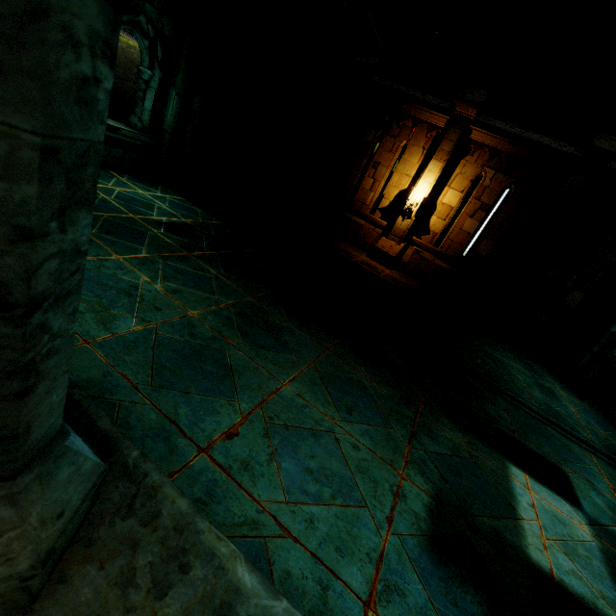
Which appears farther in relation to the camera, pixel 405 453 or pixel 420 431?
pixel 420 431

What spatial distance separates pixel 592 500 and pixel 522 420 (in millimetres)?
1223

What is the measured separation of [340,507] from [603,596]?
236 centimetres

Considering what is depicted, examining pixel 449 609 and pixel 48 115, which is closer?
pixel 48 115

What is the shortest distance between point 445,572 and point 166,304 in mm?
3333

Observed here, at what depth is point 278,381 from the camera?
3061 millimetres

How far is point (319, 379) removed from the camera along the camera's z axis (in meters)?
3.38

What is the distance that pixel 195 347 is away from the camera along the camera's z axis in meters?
2.96

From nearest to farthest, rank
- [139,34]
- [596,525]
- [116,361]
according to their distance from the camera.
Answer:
[116,361] → [596,525] → [139,34]

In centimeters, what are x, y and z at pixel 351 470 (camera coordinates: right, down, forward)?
(35, 131, 249)

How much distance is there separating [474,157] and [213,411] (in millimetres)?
11214

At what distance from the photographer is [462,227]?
1046 centimetres

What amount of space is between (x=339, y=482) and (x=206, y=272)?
329cm

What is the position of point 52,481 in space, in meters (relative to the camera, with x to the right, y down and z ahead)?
(-0.50, 0.34, 0.60)

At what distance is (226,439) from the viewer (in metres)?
2.25

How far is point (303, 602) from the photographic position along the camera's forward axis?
1607mm

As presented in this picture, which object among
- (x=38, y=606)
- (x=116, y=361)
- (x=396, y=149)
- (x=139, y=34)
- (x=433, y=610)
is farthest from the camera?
(x=396, y=149)

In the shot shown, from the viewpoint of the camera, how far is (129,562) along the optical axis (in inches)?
28.1

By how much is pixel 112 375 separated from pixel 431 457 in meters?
2.95

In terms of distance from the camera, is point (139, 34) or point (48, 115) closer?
point (48, 115)

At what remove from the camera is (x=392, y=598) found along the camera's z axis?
1.81m

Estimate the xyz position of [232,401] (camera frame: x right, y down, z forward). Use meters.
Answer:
(-0.63, 0.78, 2.57)

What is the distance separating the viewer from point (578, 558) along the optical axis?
2.71 metres
